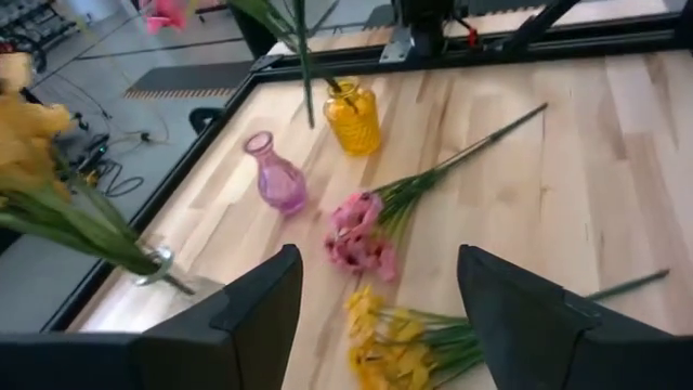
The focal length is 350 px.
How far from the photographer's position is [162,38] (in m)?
3.907

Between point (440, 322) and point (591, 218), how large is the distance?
0.190m

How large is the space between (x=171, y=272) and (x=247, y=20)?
144.7 cm

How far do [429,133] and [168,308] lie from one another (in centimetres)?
41.1

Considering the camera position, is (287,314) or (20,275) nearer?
(287,314)

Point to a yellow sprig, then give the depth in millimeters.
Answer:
[390,341], 296 millimeters

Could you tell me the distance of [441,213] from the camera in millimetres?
406

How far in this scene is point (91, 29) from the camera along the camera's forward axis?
4594 millimetres

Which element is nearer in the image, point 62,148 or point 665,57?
point 665,57

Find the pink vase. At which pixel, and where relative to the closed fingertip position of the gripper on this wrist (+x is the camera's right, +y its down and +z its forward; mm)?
(276,174), offset (-100, -48, 322)

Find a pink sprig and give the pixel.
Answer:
(363, 232)

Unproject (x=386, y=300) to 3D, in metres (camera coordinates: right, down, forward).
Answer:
(0.037, 0.104, 0.356)

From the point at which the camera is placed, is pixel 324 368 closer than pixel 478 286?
No

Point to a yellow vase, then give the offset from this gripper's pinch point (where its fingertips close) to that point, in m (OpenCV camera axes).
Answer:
[352, 113], offset (-0.006, -0.132, 0.358)

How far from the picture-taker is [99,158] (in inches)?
98.89

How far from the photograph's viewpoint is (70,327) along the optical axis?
1.438 ft

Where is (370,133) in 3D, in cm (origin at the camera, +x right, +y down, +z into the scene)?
(3.0, -9.0, 49.1)

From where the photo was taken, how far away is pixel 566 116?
1.489 ft

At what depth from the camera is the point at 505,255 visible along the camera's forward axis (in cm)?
35.2

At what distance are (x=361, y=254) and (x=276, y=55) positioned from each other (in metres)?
0.578

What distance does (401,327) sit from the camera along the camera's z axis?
0.306 m
